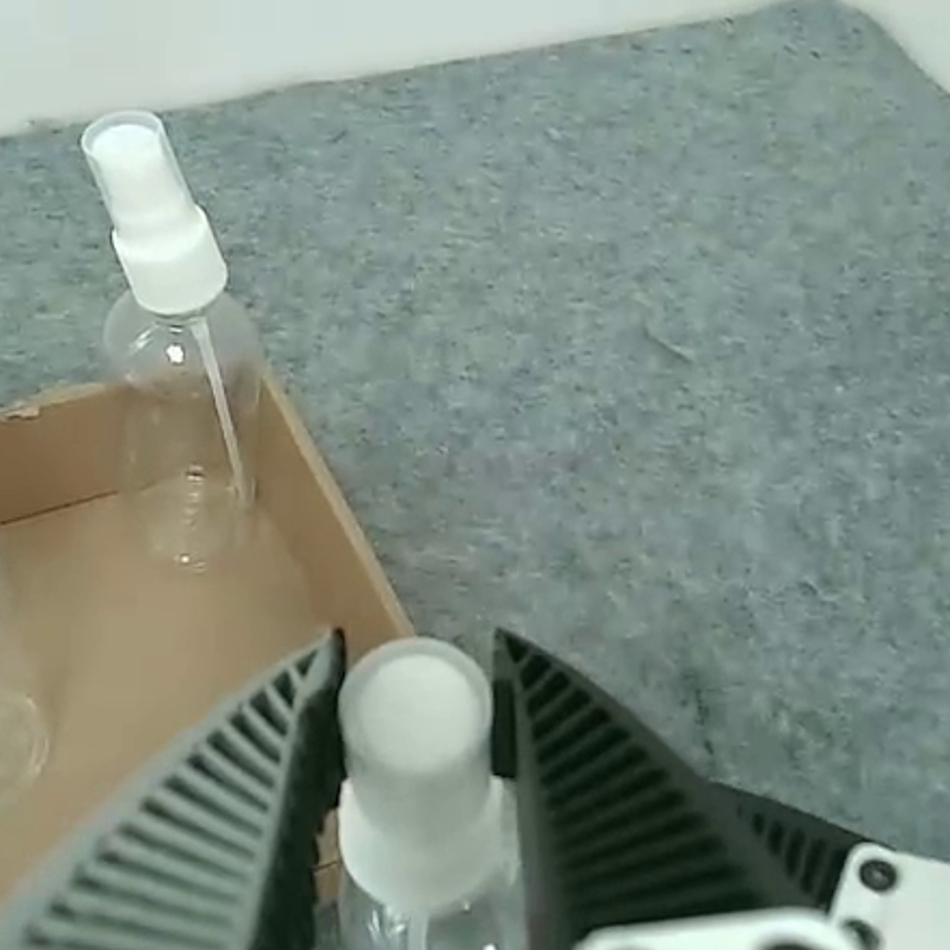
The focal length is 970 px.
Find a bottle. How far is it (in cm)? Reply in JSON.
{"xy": [184, 354], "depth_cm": 32.6}
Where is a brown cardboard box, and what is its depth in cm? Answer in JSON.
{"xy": [145, 645], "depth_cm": 38.6}
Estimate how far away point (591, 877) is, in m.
0.087
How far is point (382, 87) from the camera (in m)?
0.566
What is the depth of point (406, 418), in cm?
45.8
